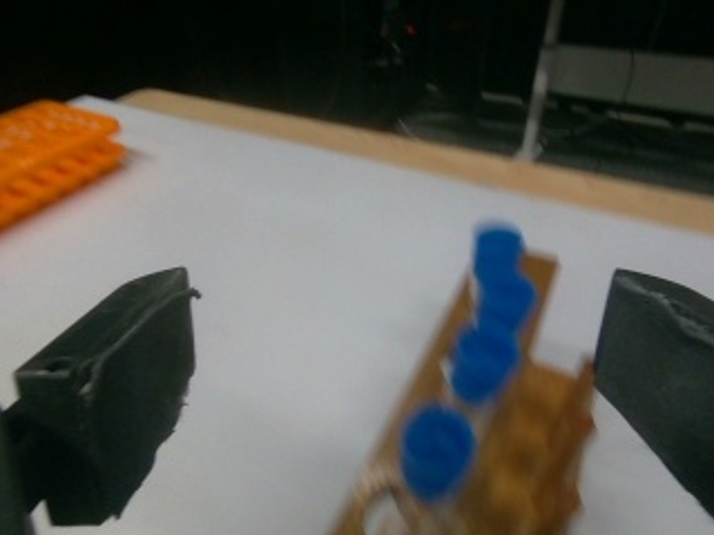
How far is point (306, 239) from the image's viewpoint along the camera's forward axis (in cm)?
37.8

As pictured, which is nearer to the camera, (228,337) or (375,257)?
(228,337)

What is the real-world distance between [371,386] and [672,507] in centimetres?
14.7

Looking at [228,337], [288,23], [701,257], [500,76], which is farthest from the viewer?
[500,76]

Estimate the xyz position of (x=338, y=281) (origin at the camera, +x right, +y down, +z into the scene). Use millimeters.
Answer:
(-13, 10, 338)

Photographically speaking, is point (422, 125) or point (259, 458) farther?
point (422, 125)

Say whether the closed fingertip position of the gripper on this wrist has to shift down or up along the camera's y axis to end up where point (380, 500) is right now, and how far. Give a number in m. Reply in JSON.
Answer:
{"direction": "down", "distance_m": 0.061}

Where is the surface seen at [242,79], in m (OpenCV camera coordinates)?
(-0.389, -0.637, 1.624)

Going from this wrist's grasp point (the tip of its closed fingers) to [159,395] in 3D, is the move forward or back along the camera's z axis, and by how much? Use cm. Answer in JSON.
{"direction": "back", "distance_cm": 3.5}

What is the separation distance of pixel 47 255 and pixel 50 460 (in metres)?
0.375

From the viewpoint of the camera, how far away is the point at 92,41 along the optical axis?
1291mm

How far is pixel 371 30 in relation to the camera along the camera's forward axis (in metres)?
1.717

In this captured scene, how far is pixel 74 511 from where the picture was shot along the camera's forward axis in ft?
0.215

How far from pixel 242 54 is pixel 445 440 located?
5.540 ft

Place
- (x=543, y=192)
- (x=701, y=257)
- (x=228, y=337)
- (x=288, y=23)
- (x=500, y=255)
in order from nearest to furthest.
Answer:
(x=500, y=255) → (x=228, y=337) → (x=701, y=257) → (x=543, y=192) → (x=288, y=23)

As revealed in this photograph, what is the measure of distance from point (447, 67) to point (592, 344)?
1.879 m

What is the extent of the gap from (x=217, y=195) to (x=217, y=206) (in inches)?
0.80

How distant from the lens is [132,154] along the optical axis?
20.01 inches

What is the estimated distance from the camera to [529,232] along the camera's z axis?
14.72 inches

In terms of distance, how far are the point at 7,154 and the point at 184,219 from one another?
0.547ft

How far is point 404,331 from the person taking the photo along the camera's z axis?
0.989 feet

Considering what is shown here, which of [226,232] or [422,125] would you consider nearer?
[226,232]

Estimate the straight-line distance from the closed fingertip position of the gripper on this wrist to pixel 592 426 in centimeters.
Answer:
10.3

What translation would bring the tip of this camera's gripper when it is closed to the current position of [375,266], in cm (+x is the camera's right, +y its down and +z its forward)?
(0.7, -0.7, 23.8)

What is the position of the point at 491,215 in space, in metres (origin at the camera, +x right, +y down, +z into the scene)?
(0.109, -0.042, 0.395)

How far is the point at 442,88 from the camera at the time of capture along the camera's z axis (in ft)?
6.668

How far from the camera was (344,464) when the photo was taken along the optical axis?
0.235 meters
